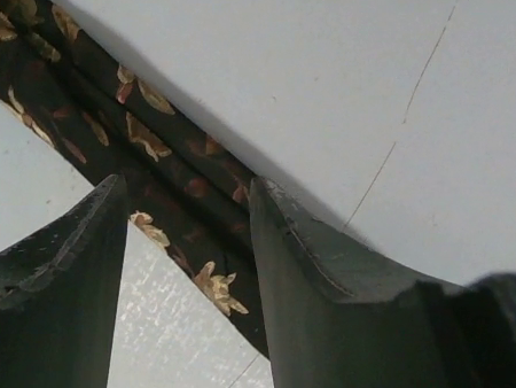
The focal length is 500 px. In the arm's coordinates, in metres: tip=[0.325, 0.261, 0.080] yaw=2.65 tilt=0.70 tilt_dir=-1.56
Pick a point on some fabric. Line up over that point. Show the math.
Fabric: pixel (98, 114)
Spot straight below the gripper: (251, 120)
Gap right in the image: about -0.073 m
Gap up in the image: about -0.002 m
Image right, in the arm's axes = (cos(yaw), sin(yaw)) = (cos(2.65), sin(2.65)) = (-0.882, 0.472)
Image up, in the arm's axes = (-sin(yaw), cos(yaw)) = (-0.472, -0.882)
Move = gap right * image right + gap up * image up = -0.073 * (-0.882, 0.472) + (-0.002) * (-0.472, -0.882) = (0.065, -0.033) m
Target = tip + move = (0.325, 0.261) + (0.065, -0.033) = (0.390, 0.228) m
Length of the move = sqrt(0.065^2 + (-0.033)^2) = 0.073 m
Lined up to begin with (within 0.02 m)? 0.073 >= 0.02, so no
